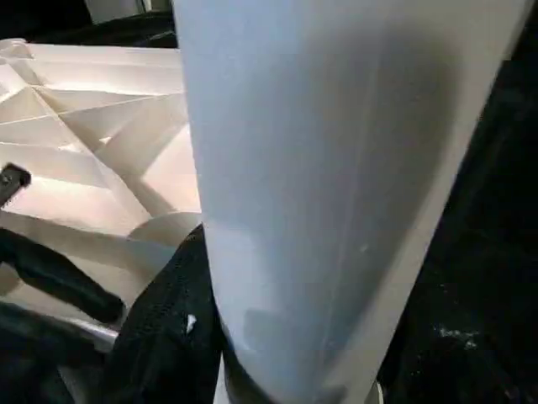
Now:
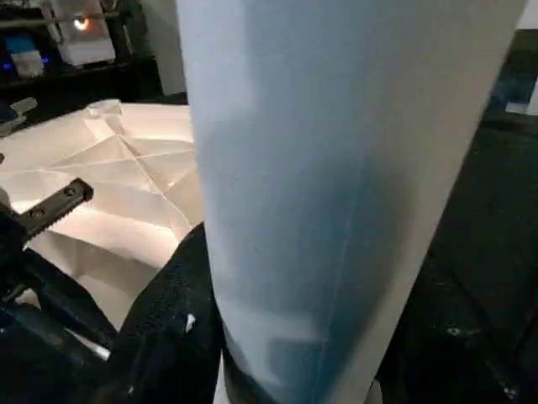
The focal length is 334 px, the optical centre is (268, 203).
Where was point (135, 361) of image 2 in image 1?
on the gripper
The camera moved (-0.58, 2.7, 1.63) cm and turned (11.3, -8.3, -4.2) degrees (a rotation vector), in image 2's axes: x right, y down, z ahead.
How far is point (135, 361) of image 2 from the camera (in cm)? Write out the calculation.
Match in image 1: it moves with the camera, so can't triangulate
Estimated depth ≈ 5.6 cm
